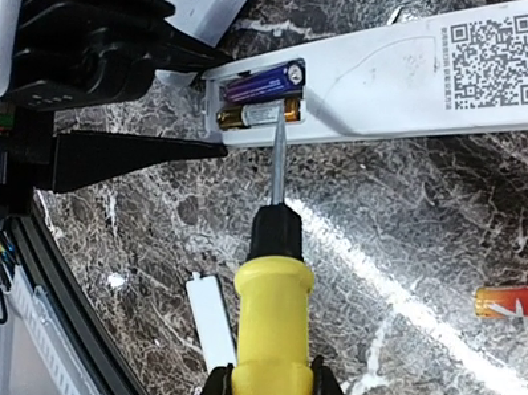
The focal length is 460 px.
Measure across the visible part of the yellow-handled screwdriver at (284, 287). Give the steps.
Actual size ≈ 1.7 cm
Endpoints: (236, 287), (311, 288)
Size in pixels = √((311 − 236)² + (288 − 287)²) = 75 px
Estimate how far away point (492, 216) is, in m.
0.136
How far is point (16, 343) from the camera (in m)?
0.417
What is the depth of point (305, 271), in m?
0.101
